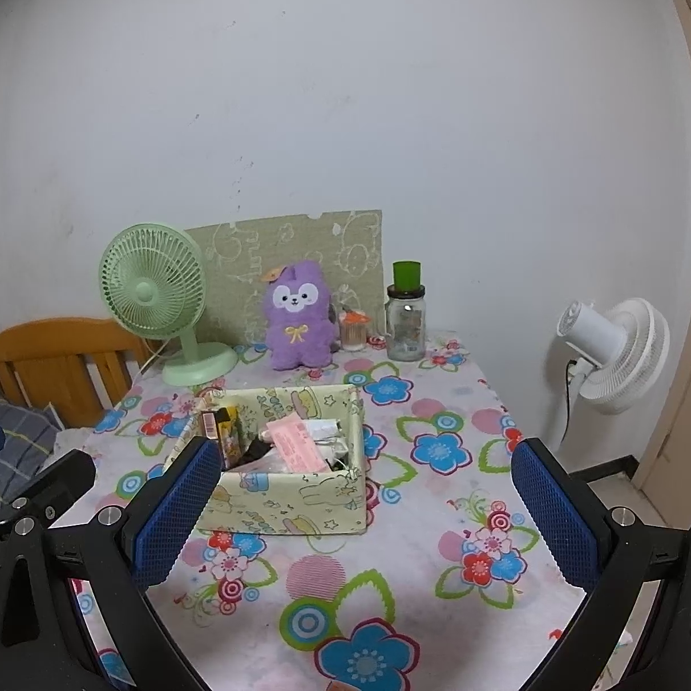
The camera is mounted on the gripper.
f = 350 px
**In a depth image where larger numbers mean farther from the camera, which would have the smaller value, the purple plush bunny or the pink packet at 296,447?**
the pink packet

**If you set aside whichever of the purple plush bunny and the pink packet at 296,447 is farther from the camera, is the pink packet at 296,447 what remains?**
yes

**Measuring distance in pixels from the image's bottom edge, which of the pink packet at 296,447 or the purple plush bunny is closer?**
the pink packet

